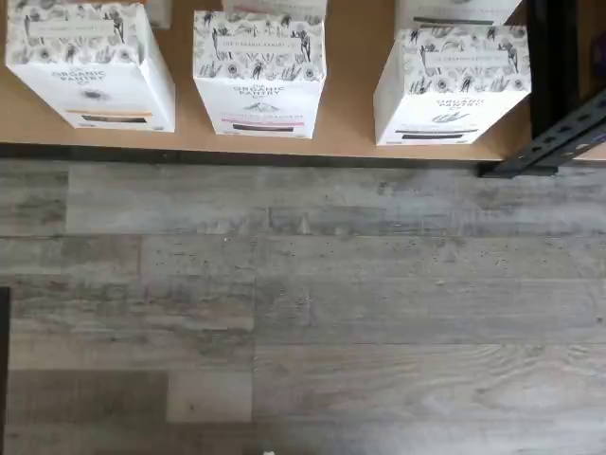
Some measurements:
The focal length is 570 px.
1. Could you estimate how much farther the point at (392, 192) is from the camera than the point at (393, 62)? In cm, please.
20.7 centimeters
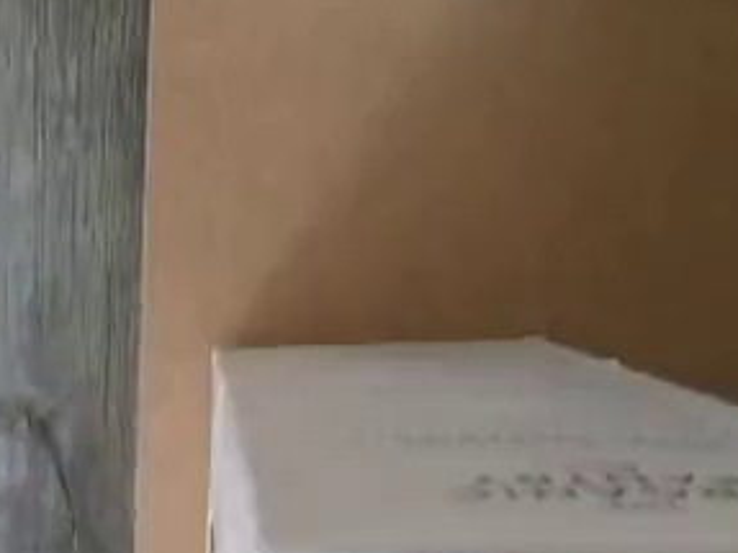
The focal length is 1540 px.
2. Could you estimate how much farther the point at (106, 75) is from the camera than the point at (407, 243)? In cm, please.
5.7 centimeters
